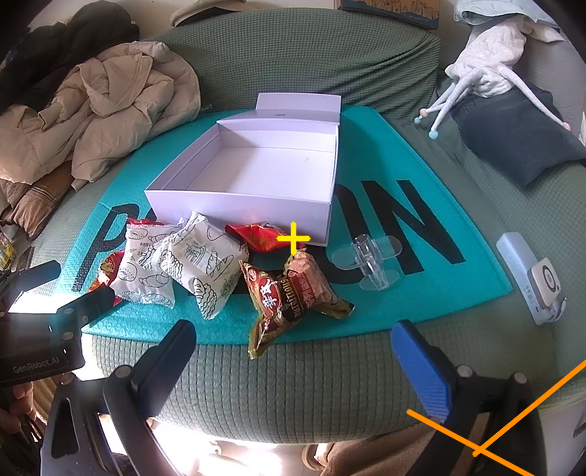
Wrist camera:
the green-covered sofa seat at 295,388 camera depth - 16.0 cm
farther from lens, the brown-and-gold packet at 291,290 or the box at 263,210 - the box
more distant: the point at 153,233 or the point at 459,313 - the point at 153,233
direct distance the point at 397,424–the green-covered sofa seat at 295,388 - 10.0 cm
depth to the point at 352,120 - 50.4 cm
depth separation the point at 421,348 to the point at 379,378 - 8.4 cm
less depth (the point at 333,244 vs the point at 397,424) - the point at 397,424
